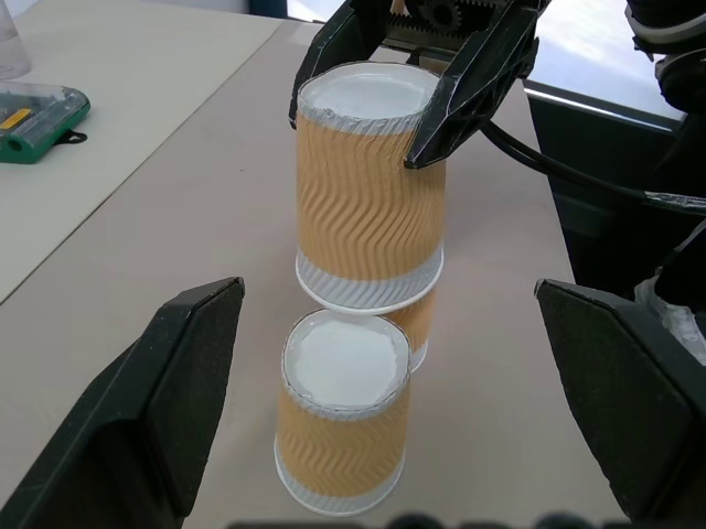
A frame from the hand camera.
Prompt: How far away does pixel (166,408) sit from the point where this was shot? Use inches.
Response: Maybe 2.5 inches.

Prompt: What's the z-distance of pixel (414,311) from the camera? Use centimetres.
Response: It's roughly 22.0 centimetres from the lens.

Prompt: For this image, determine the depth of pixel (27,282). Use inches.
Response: Roughly 11.6 inches.

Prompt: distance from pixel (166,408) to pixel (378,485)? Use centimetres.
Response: Approximately 16.1 centimetres.

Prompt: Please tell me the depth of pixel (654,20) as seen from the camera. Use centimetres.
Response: Depth: 30.1 centimetres.

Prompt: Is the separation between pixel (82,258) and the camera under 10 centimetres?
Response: No

